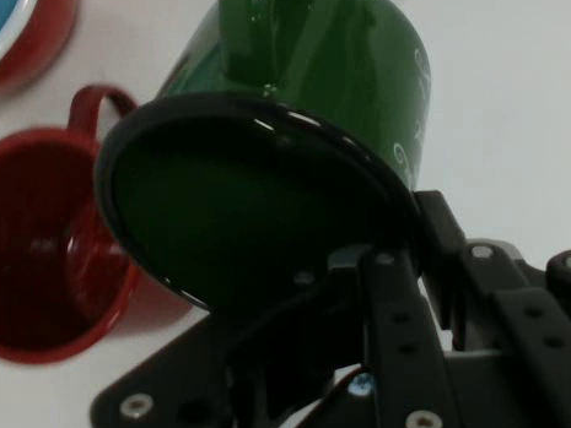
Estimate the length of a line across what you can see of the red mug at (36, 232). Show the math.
Physical size ≈ 9.8 cm
Opposite edges: (34, 128), (40, 364)
Apparent size = √((40 − 34)² + (364 − 128)²) = 236 px
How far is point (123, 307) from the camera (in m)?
0.296
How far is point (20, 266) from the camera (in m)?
0.366
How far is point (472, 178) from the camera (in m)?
0.351
